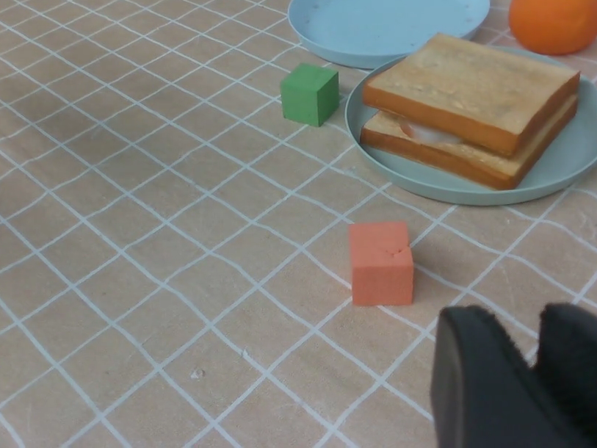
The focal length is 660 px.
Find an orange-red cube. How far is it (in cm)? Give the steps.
Location: (381, 262)
Edges: (379, 222), (384, 305)
Size in the image = √((384 − 379)² + (305 − 222)²) = 83 px
True size ≈ 4.8 cm
Distance from the camera = focal length × true size ÷ size in the image = 660 × 4.8 ÷ 83 = 38.2 cm
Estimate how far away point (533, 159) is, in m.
0.464
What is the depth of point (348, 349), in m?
0.377
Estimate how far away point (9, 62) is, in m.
0.683
